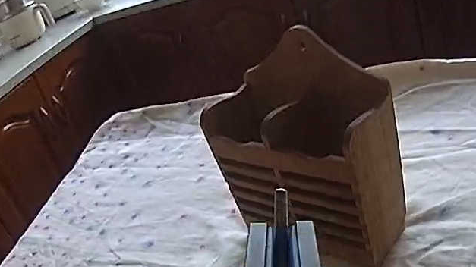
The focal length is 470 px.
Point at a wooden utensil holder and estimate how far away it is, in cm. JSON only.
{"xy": [309, 124], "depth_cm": 37.6}
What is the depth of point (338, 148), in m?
0.382
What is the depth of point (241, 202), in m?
0.435
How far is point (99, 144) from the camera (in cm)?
72.5
